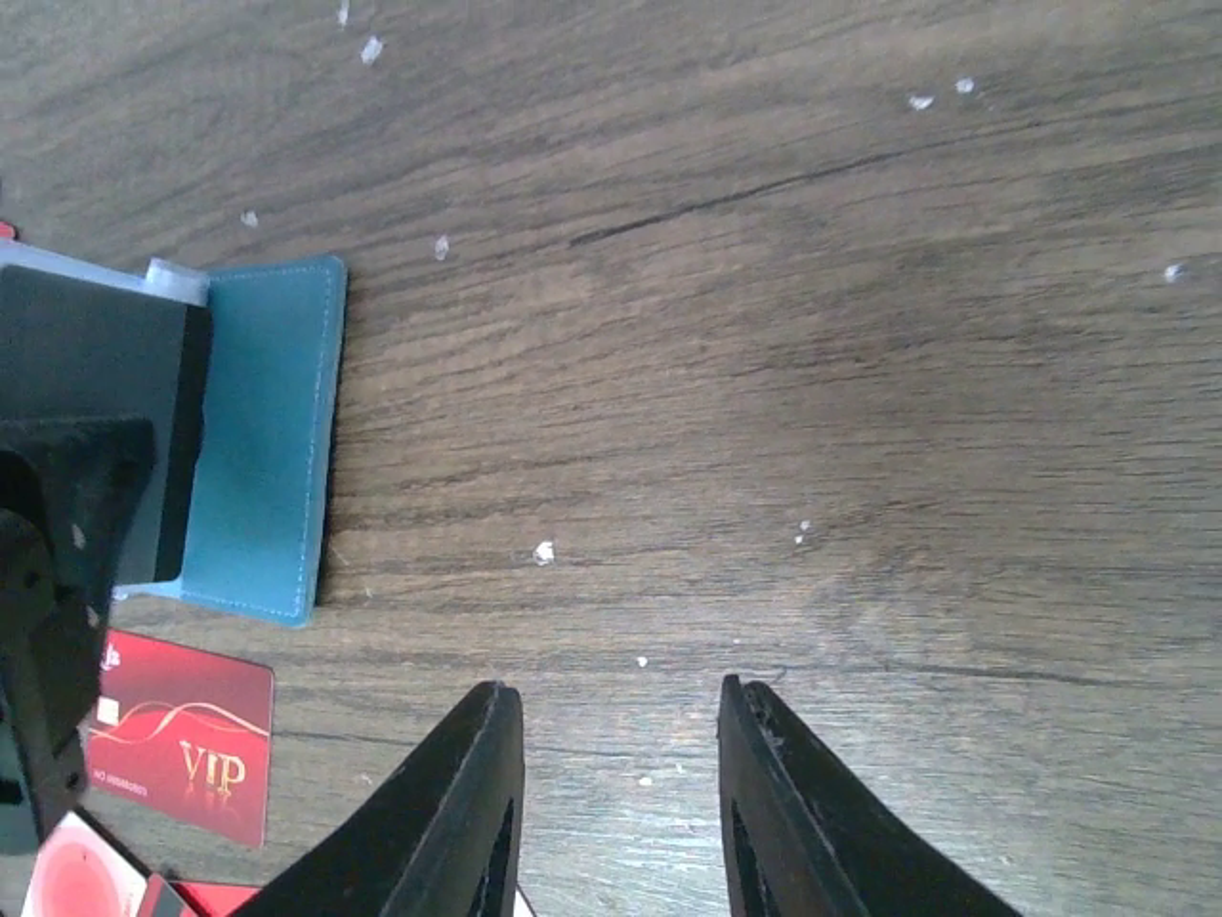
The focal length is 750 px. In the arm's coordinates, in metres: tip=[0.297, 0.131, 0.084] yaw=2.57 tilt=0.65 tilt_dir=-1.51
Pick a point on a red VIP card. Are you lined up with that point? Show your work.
Red VIP card: at (180, 725)
Spot straight below the gripper: (757, 641)
Offset right in the image ≈ -0.185 m
Offset up in the image ≈ -0.040 m
Image right, in the arm's axes = (cos(yaw), sin(yaw)) = (cos(2.57), sin(2.57)) = (-0.841, 0.541)
Image up, in the arm's axes = (-sin(yaw), cos(yaw)) = (-0.541, -0.841)
Move = offset right × image right + offset up × image up = -0.185 × (-0.841, 0.541) + (-0.040) × (-0.541, -0.841) = (0.177, -0.066) m
Goal = tip + move = (0.297, 0.131) + (0.177, -0.066) = (0.474, 0.065) m
Distance to move = √(0.177² + (-0.066)²) = 0.189 m
Lined up (within 0.02 m)? 0.189 ≥ 0.02, so no
